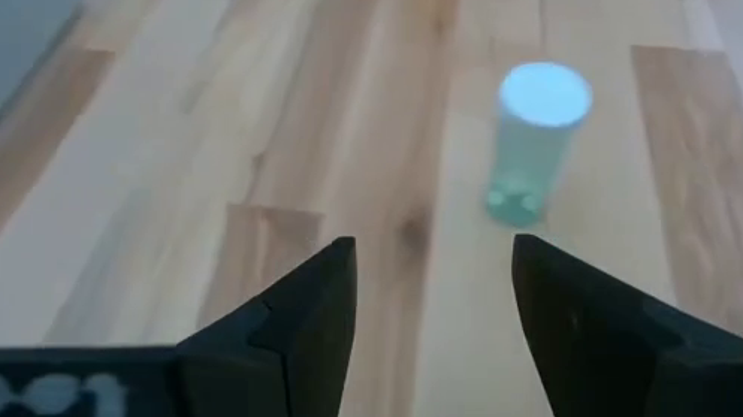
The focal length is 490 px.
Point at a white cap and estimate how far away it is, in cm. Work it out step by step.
Pixel: (546, 91)
Opposite edges: (500, 95), (591, 95)
Size in the image = 591 - 500 = 91 px
Real size ~ 2.9 cm
Distance = focal length * real size / size in the image = 490 * 2.9 / 91 = 15.6 cm
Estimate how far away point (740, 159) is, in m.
0.206
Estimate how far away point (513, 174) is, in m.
0.173
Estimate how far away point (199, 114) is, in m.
0.233
